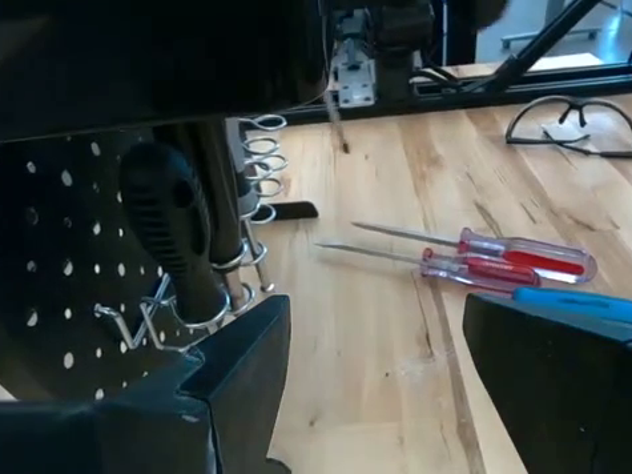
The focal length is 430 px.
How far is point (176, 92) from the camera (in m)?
0.079
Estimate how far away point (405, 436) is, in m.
0.269
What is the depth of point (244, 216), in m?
0.253
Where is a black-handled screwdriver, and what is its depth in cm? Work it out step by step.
Position in the image: (164, 203)
Edge pixels: (142, 242), (210, 223)
Size in the image = √((210 - 142)² + (242 - 223)²) = 71 px
True size ≈ 2.6 cm
Distance from the camera = focal length · true size / size in the image = 430 · 2.6 / 71 = 15.7 cm
